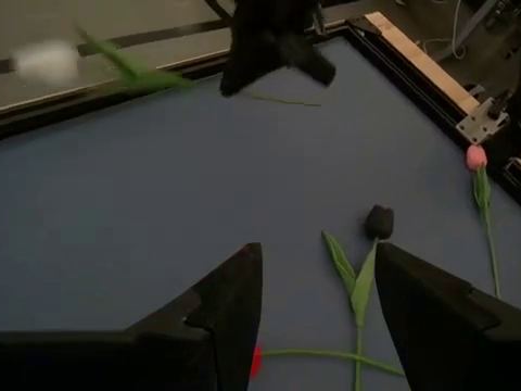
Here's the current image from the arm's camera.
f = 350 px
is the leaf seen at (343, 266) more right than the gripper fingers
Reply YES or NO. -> YES
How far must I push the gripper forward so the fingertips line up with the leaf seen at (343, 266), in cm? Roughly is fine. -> 26 cm
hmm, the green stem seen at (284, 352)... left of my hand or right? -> left
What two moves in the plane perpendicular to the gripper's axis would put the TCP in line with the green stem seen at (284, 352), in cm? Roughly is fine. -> left 1 cm; down 20 cm
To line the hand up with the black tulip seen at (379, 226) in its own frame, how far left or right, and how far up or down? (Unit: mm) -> right 100 mm; down 124 mm
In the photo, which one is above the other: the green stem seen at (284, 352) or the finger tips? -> the finger tips
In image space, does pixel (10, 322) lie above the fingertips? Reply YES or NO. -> NO
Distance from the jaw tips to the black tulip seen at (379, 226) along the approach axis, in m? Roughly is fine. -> 0.30 m
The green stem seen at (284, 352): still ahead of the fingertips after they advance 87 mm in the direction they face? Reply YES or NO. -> YES
